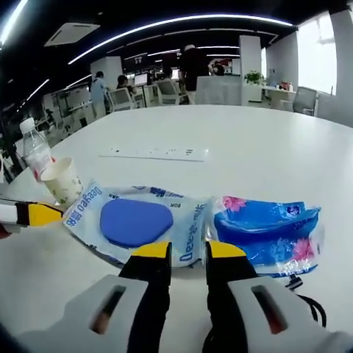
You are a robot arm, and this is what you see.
**Question:** Is the tissue pack at pixel x=269, y=232 nearer to the point the photo was taken from than the point at x=136, y=236?
**Answer:** Yes.

**Question:** What depth would a depth sensor at the camera report for the point at x=142, y=156? Round it.
**Answer:** 36 cm.

**Question:** Can you tell if the point at x=262, y=168 is more than 11 cm away from the camera?
**Answer:** Yes.

**Question:** Distance of the point at x=268, y=242 from the lens? Round it.
**Answer:** 14 cm.

**Question:** How far is the point at x=142, y=156 from the point at x=136, y=236? Round it.
**Answer:** 22 cm.

**Question:** Distance of the point at x=142, y=75 from the lens? Round it.
**Answer:** 291 cm.

